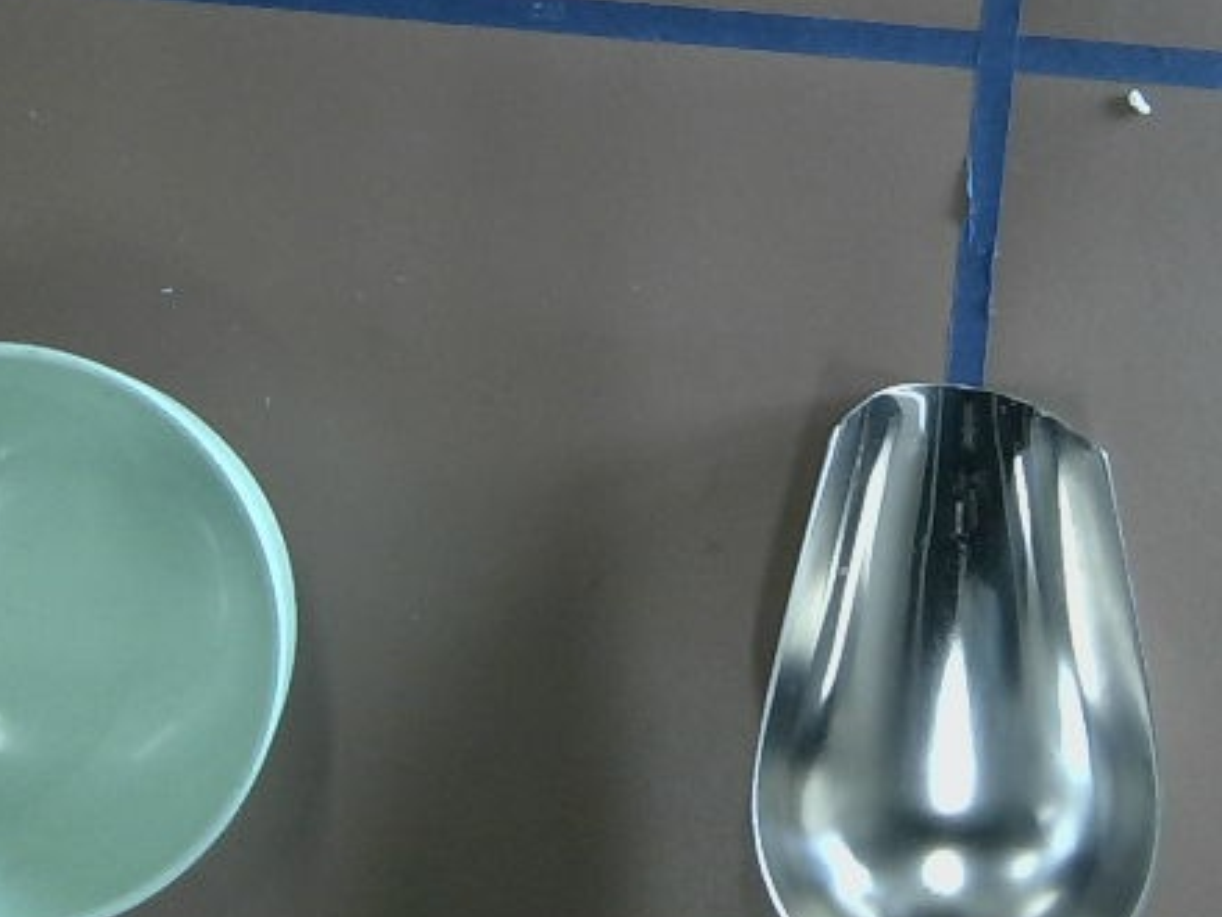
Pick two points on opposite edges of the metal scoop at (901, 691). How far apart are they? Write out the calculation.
Actual size: about 9.5 cm
Opposite edges: (770, 691), (1145, 691)
Size in the image = 1145 - 770 = 375 px
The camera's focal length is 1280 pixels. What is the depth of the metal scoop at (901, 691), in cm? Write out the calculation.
Depth = focal length * actual size / size in the image = 1280 * 9.5 / 375 = 32.4 cm
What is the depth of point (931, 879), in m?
0.318
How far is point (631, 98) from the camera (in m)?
0.346
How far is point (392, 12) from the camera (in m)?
0.347
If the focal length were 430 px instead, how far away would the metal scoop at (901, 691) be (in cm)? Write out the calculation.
Depth = focal length * actual size / size in the image = 430 * 9.5 / 375 = 10.9 cm
